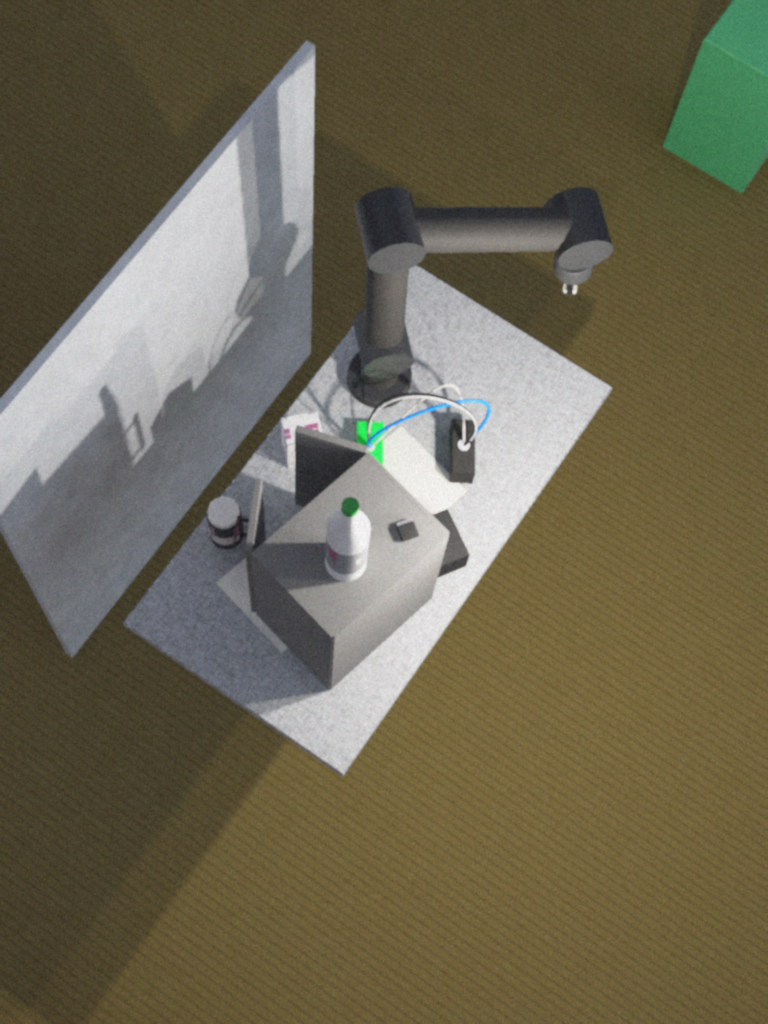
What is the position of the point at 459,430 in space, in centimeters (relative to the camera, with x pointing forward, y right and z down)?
(340.2, 16.2, -17.5)

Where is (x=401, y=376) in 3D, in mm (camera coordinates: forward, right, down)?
(3477, 38, -297)

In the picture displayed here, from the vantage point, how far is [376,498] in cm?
297.9

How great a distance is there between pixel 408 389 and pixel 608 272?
1315mm

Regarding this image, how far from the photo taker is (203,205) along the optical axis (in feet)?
10.198

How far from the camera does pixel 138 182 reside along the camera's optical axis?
4.604 metres

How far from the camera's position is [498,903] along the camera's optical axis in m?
3.953

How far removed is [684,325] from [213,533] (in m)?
1.833

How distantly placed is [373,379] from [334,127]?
5.069 ft

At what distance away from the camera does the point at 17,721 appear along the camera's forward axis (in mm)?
4050

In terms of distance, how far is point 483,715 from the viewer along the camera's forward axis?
4.114 meters

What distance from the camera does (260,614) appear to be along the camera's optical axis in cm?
327.4

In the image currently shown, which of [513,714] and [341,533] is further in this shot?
[513,714]

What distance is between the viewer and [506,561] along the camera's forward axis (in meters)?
4.262

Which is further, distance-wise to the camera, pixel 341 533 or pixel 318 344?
pixel 318 344

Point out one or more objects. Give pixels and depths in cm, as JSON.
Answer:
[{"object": "bottle", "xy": [347, 541], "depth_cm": 273.2}]

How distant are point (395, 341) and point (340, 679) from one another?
27.61 inches
